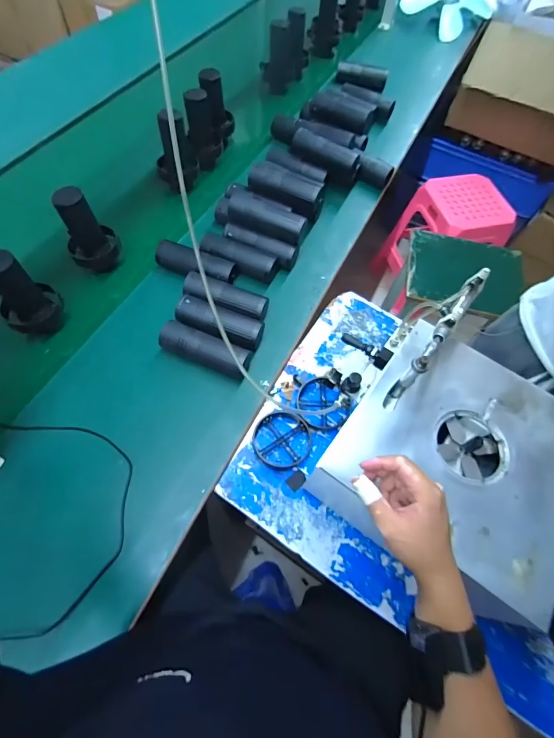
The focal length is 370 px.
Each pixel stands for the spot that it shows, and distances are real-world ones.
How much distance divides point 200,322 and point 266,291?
7.44 inches

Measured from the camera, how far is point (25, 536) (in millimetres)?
565

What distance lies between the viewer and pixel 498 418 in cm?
52.2

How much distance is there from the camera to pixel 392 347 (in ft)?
2.01

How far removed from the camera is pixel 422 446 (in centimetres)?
49.2

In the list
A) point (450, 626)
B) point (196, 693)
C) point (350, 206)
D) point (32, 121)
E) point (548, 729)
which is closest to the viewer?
point (196, 693)

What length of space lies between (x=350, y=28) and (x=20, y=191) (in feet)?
4.58

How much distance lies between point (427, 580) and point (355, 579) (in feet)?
0.65

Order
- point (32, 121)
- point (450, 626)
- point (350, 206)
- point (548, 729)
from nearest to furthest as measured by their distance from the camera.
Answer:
point (450, 626)
point (548, 729)
point (350, 206)
point (32, 121)

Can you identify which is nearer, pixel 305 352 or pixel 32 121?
pixel 305 352

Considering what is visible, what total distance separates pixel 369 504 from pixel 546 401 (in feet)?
1.13

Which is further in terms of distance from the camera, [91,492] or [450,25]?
[450,25]

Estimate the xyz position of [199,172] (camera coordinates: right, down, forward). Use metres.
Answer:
(-0.194, -0.488, 0.912)

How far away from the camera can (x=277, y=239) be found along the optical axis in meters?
0.76

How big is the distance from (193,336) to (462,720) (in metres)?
0.59

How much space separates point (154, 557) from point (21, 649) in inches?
6.95

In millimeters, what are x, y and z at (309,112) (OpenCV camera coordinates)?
(90, -711, 1017)

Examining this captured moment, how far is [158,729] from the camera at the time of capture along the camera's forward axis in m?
0.23

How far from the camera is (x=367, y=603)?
0.54 meters

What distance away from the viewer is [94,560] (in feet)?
1.88

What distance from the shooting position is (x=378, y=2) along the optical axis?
150.4 centimetres

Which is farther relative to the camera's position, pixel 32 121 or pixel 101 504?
pixel 32 121

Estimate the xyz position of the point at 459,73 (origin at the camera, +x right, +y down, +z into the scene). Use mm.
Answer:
(678, -1095, 1359)
